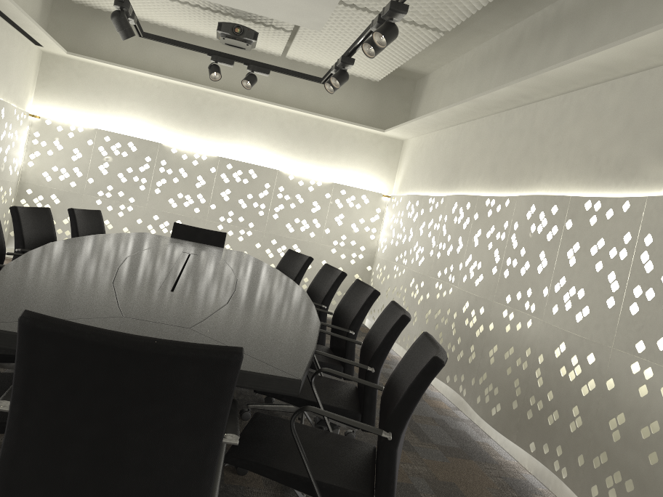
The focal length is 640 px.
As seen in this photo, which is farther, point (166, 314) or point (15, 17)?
point (15, 17)

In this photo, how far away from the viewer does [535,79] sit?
3.52 m

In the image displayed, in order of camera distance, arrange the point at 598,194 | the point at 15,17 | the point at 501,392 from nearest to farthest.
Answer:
1. the point at 598,194
2. the point at 501,392
3. the point at 15,17

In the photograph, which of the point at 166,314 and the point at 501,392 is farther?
the point at 501,392

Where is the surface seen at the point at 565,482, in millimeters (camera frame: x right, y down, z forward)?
(1038, 1038, 2860)

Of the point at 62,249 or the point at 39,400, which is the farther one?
the point at 62,249

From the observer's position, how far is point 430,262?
200 inches

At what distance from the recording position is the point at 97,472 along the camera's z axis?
125 centimetres

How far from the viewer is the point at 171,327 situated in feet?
5.77

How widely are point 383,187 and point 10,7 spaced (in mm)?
3819

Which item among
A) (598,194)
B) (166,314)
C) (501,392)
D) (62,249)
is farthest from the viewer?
(501,392)

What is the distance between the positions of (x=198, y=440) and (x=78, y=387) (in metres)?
0.25

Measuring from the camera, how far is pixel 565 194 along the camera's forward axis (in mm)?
3458

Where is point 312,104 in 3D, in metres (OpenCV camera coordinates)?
(-0.19, -1.50, 6.70)

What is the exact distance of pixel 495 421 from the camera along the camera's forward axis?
139 inches

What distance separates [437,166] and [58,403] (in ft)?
15.6

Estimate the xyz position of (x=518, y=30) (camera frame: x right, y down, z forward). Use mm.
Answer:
(1315, -1529, 4503)

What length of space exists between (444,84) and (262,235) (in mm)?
2321

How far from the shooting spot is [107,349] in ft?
3.86

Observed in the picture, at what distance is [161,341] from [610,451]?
2.10 m

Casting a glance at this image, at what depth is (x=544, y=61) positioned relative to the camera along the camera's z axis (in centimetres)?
401

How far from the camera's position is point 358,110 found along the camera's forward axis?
678 cm

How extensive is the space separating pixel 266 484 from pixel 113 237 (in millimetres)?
1971
